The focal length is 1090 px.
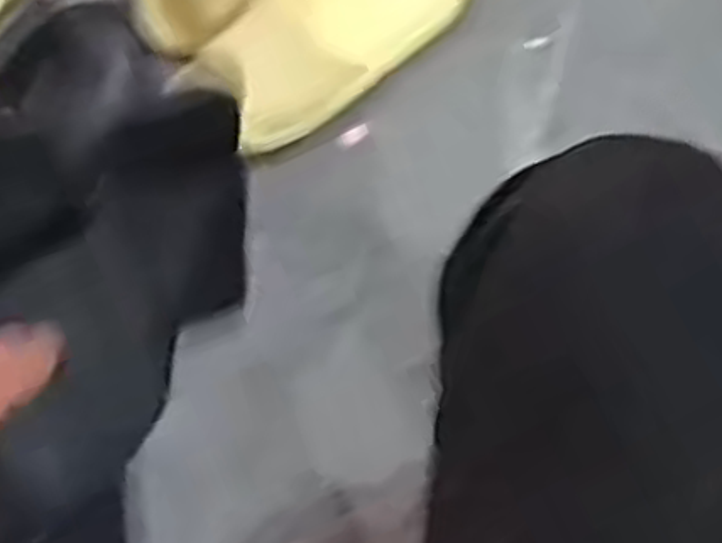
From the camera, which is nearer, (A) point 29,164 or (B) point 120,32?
(A) point 29,164

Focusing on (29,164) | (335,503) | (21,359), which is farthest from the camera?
(335,503)

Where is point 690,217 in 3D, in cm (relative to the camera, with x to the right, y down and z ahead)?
(14.1, -2.3, 46.2)

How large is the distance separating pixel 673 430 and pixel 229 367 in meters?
0.479

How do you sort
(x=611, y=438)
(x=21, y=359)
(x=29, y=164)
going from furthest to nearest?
(x=611, y=438)
(x=29, y=164)
(x=21, y=359)

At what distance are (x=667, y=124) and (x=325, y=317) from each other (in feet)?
1.094

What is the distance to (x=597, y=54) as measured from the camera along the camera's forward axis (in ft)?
3.094

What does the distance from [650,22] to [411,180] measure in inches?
10.25

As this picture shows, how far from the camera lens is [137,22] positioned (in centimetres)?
93.2

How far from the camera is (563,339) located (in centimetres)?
45.7

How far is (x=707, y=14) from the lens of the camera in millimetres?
950

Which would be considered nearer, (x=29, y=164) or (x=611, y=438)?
(x=29, y=164)

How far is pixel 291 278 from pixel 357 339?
7.4 cm

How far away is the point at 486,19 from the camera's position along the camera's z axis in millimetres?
949

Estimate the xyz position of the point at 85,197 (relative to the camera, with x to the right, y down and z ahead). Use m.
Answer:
(-0.107, -0.029, 0.427)

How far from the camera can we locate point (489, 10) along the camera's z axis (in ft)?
3.127

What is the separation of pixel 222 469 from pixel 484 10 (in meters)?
0.451

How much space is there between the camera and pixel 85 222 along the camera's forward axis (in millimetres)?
426

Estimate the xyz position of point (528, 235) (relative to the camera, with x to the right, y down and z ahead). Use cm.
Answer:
(7.2, -1.5, 46.4)

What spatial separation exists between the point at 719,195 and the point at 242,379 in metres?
0.491

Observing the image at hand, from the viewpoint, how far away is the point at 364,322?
0.899 metres

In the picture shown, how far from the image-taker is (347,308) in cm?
89.7

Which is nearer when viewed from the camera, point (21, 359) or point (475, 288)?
point (21, 359)
